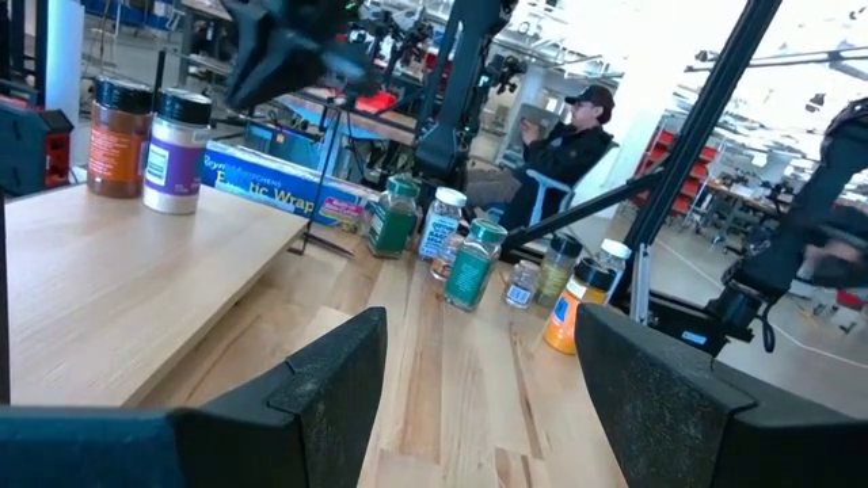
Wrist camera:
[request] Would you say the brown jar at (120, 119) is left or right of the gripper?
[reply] Left.
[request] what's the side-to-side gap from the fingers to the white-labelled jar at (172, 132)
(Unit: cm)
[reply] Left by 24.7 cm.
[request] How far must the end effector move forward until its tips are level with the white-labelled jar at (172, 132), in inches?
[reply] 12.0 in.
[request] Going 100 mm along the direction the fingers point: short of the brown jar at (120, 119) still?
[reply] Yes.
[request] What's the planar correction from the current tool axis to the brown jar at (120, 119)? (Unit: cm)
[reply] Left by 29.2 cm and up by 3.1 cm.
